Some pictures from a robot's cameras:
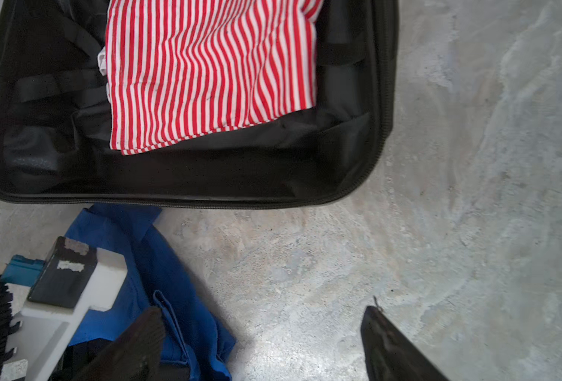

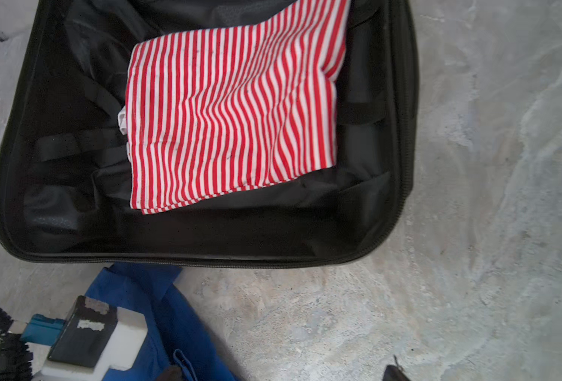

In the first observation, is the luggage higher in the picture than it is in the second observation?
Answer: yes
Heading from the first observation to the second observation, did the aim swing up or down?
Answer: up
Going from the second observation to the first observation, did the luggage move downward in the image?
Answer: no
